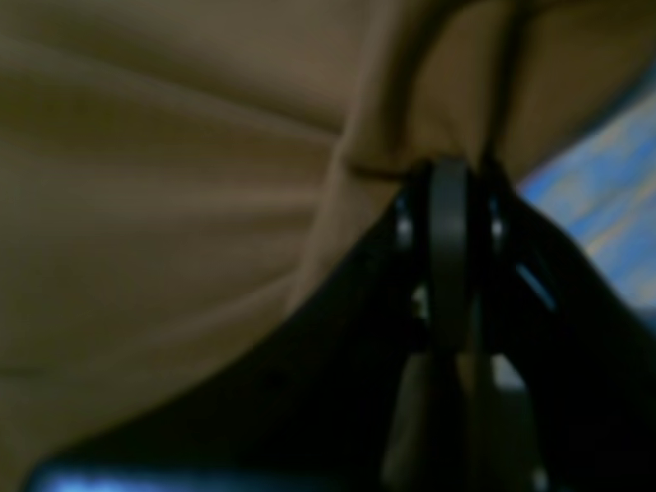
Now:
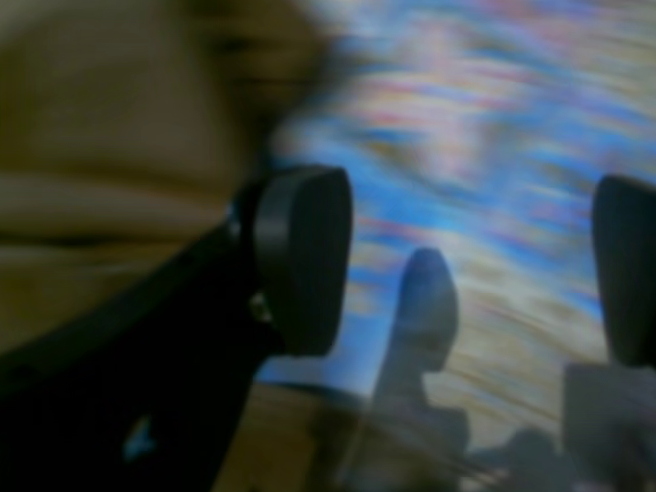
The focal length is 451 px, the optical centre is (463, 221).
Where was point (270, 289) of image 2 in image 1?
on the gripper
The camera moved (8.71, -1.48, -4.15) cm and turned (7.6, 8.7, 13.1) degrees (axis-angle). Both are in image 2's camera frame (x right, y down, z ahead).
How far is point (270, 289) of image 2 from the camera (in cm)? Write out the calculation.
Same point in image 1: it moves with the camera, so can't triangulate
Estimated depth ≈ 7.6 cm
